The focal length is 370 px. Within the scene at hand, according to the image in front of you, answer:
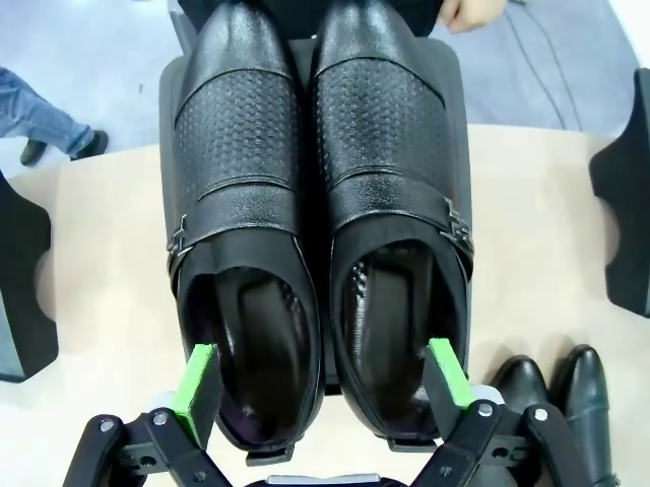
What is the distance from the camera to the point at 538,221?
33.4 centimetres

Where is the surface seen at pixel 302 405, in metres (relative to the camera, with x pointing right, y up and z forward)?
(-0.010, -0.074, 0.163)

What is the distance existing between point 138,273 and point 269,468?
22.7 centimetres

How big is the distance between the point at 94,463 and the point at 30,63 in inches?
85.30

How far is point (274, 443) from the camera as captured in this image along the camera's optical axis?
6.45 inches

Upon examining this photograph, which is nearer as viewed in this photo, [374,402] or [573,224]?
[374,402]

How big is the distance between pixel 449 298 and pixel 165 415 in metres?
0.125

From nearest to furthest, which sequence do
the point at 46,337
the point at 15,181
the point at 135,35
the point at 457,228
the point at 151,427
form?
the point at 151,427 → the point at 457,228 → the point at 46,337 → the point at 15,181 → the point at 135,35

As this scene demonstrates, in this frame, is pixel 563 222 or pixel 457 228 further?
pixel 563 222

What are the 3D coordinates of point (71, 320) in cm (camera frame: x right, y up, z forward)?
(-26.8, -7.5, 32.2)

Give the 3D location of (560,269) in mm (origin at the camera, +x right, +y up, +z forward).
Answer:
(244, -21, 328)

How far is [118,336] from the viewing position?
0.321 meters

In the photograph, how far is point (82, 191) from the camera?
33.9 centimetres

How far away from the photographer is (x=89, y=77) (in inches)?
49.86

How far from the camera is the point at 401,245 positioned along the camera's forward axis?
15.4cm

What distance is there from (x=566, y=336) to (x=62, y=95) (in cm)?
188.5

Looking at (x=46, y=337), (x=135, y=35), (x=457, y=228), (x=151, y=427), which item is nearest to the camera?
(x=151, y=427)

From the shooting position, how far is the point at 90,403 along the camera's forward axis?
1.020 feet

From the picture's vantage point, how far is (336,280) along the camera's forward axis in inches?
6.29

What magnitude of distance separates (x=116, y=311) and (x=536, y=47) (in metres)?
1.861

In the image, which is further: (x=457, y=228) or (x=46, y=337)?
(x=46, y=337)

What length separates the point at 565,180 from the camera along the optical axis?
340mm

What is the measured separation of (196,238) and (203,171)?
35mm
